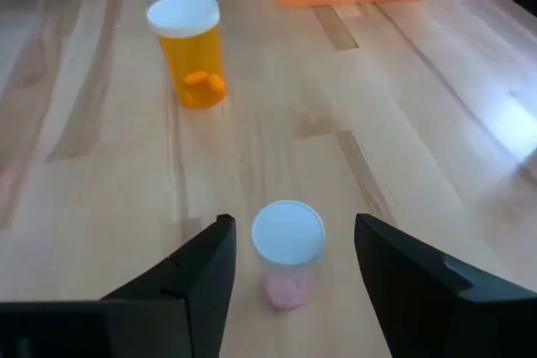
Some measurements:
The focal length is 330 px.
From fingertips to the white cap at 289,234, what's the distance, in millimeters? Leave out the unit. 5
